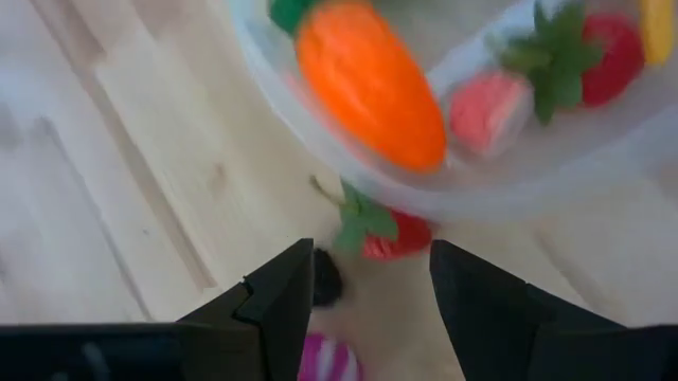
Which lies nearer to the arm's fingertips, the red strawberry at 392,235 or the orange carrot at 370,86?
=> red strawberry
